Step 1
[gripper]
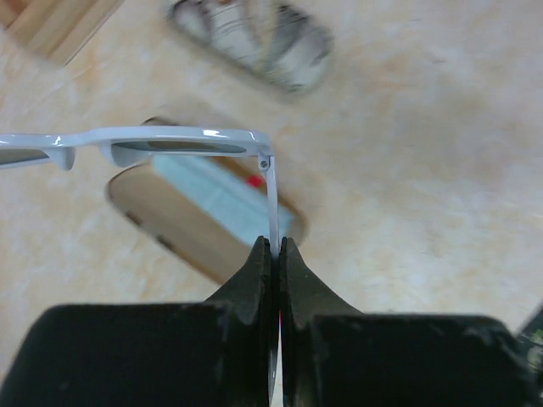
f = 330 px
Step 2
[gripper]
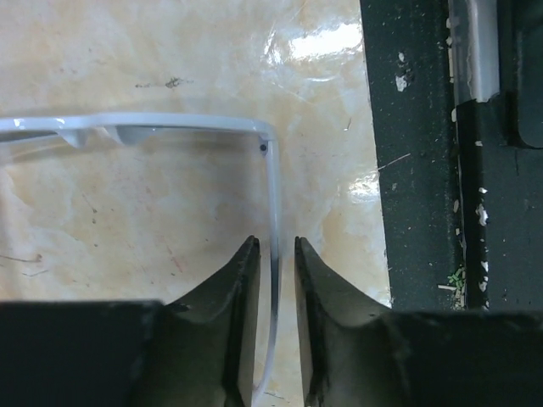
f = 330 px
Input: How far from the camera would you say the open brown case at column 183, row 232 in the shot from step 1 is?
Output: ~27.6 centimetres
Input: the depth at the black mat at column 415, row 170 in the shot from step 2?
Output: ~16.1 centimetres
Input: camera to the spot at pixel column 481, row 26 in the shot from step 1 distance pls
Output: ~26.3 centimetres
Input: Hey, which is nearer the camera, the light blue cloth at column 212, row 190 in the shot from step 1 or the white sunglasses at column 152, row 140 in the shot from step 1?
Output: the white sunglasses
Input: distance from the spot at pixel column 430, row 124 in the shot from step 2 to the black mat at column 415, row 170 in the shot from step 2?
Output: ~2.2 centimetres
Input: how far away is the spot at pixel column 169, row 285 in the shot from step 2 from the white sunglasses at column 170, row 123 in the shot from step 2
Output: ~8.1 centimetres
